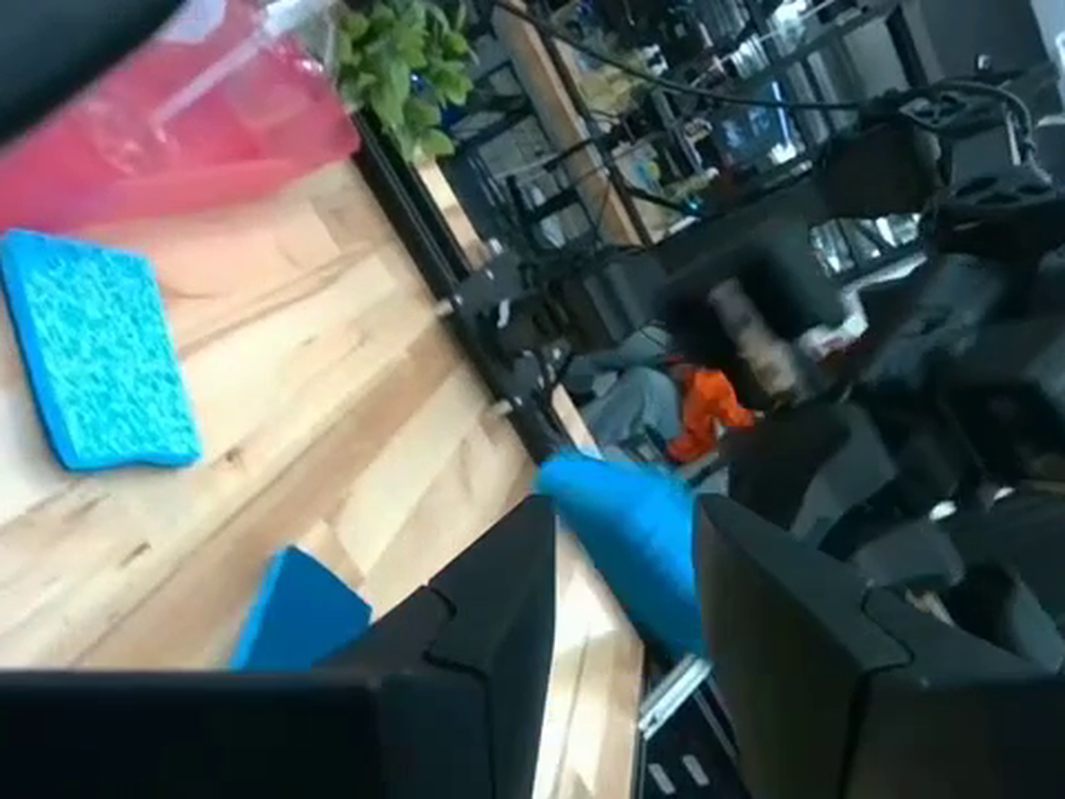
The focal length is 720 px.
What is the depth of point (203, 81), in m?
0.366
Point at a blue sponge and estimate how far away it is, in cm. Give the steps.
Location: (100, 351)
Opposite edges: (64, 238), (131, 466)
Size in the image = sqrt((131 - 64)**2 + (466 - 238)**2) = 238 px
Real size ~ 10.5 cm
Depth = focal length * real size / size in the image = 720 * 10.5 / 238 = 31.8 cm
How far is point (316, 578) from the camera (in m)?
0.371
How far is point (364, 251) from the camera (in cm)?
57.3
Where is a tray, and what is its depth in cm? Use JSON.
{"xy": [185, 134], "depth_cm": 39.3}
